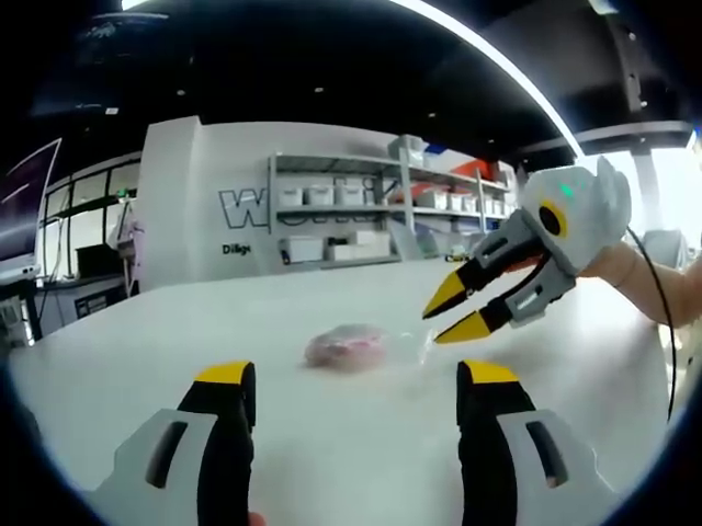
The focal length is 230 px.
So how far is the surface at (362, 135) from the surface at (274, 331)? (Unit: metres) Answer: approximately 3.54 m
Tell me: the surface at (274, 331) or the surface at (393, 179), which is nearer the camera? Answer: the surface at (274, 331)
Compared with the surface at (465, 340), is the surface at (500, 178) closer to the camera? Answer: no
